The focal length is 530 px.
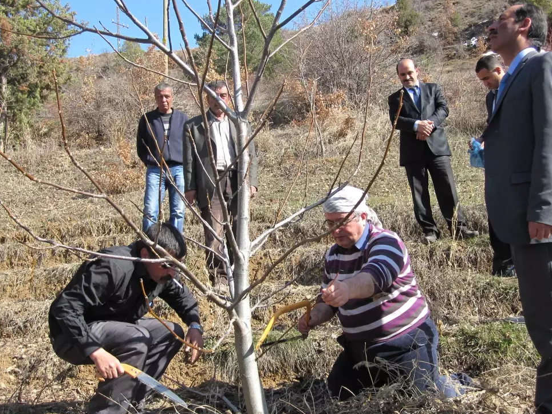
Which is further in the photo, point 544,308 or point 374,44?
point 374,44

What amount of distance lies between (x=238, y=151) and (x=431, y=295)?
10.6 ft

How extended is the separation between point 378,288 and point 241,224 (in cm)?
75

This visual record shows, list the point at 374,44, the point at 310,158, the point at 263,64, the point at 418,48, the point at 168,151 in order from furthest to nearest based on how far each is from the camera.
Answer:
the point at 418,48 > the point at 374,44 > the point at 310,158 > the point at 168,151 > the point at 263,64

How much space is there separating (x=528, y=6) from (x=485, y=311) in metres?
2.78

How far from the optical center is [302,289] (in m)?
5.29

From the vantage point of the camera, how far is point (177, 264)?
205cm

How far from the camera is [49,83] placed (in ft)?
50.5

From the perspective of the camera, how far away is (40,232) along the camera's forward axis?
7.36 metres

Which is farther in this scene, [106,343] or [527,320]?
[106,343]

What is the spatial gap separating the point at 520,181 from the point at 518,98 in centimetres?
36

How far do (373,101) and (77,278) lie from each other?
11.4 metres

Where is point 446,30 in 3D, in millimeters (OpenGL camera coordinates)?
(9125, 9447, -28060)

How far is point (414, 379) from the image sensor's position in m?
2.70

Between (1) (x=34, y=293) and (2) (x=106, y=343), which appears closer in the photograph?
(2) (x=106, y=343)

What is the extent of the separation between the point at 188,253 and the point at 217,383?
2.23 m

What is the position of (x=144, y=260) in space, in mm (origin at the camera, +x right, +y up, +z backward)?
(-497, -203, -2033)

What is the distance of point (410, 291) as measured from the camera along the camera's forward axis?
9.25ft

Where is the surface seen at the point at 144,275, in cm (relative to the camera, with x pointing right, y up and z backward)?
(-77, -40, -315)

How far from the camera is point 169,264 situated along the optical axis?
7.26 feet

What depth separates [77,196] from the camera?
920 centimetres

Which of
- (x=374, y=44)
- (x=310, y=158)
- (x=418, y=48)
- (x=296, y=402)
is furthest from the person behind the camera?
(x=418, y=48)

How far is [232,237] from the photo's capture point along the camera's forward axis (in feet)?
6.86
